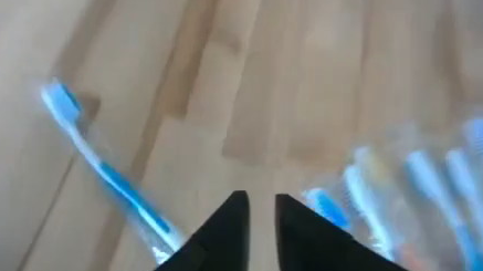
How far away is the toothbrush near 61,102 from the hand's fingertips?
185 millimetres
